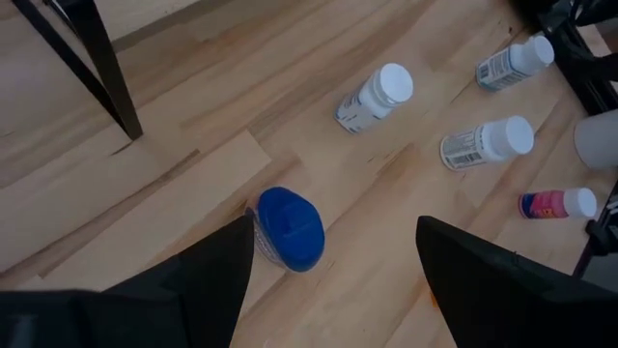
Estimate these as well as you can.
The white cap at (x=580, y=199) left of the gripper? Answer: no
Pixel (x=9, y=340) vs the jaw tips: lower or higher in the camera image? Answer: lower
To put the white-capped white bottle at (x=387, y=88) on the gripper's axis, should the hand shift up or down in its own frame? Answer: up
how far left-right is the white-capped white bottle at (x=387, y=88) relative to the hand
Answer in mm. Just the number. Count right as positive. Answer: +60
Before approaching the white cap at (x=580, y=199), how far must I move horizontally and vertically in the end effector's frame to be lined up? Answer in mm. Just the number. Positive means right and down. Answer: (+330, +105)
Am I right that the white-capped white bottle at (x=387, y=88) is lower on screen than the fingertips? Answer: no
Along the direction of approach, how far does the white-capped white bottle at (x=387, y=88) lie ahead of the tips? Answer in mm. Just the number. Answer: 204
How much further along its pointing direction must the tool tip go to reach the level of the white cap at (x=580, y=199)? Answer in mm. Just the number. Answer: 263
